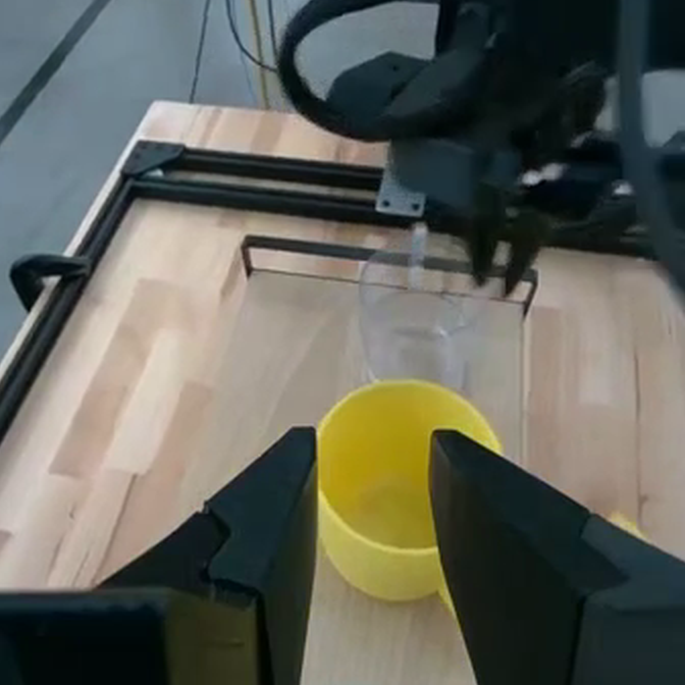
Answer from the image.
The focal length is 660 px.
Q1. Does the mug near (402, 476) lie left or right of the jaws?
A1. The answer is right.

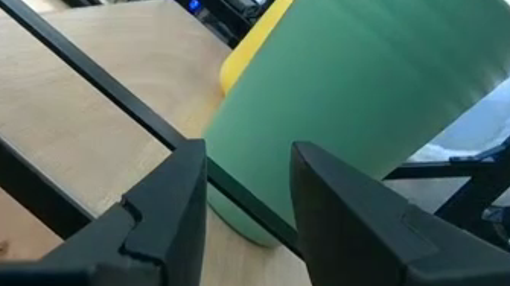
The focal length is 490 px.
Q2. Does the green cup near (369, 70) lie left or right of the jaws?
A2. The answer is right.

